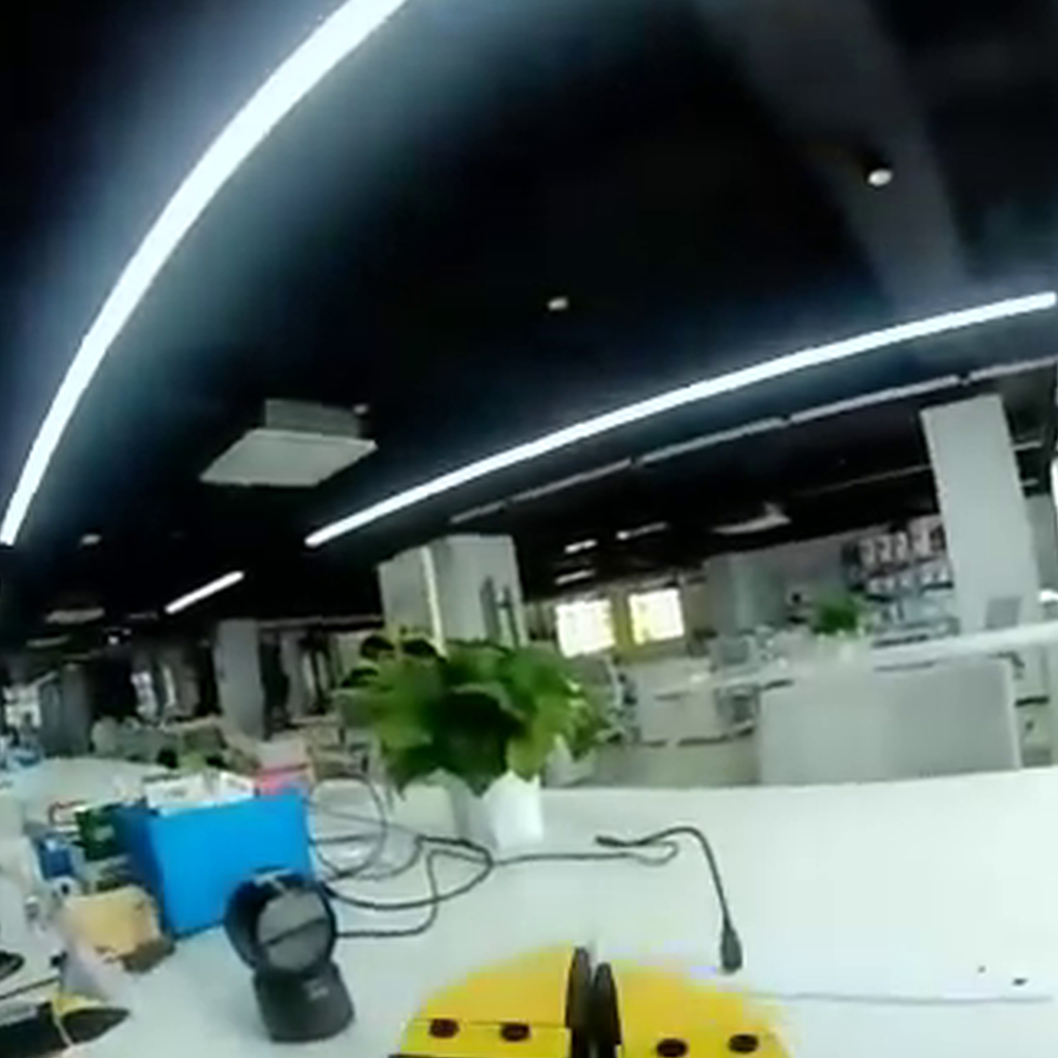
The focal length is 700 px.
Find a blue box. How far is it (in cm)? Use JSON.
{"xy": [195, 859], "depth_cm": 67.1}
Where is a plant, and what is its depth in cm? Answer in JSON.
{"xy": [478, 711], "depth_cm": 92.8}
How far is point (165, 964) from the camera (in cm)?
56.2
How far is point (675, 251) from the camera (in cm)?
280.9
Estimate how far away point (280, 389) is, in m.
3.409
